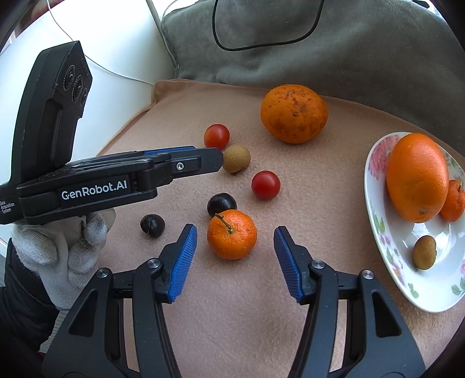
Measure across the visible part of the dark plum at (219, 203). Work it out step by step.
Actual size ≈ 2.4 cm
Edge pixels: (207, 208), (234, 199)
Apparent size = sqrt((234 - 207)^2 + (208 - 199)^2) = 28 px
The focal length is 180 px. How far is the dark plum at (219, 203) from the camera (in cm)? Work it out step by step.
Distance from the camera = focal length * actual size / apparent size = 180 * 2.4 / 28 = 15.4 cm
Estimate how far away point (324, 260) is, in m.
0.111
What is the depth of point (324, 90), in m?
0.196
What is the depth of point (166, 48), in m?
0.314
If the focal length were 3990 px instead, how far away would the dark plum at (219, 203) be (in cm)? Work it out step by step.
Distance from the camera = focal length * actual size / apparent size = 3990 * 2.4 / 28 = 342.0 cm
